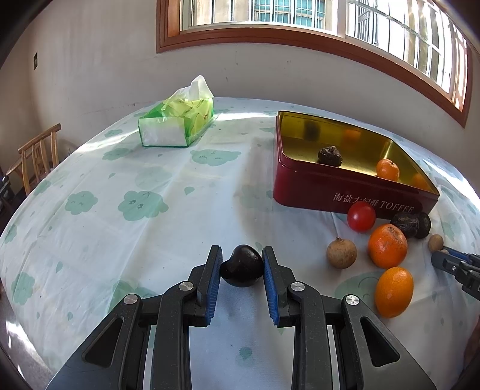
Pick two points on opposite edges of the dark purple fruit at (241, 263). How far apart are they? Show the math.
Physical size ≈ 2.4 cm
Opposite edges: (241, 244), (241, 283)
Size in the image = 283 - 244 = 39 px
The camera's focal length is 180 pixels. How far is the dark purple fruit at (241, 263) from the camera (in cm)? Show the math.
Depth = focal length · physical size / size in the image = 180 · 2.4 / 39 = 11.1 cm
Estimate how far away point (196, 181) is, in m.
0.207
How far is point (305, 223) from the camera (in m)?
0.166
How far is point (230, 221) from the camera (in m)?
0.163
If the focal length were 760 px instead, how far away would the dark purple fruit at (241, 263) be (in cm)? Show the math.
Depth = focal length · physical size / size in the image = 760 · 2.4 / 39 = 46.8 cm
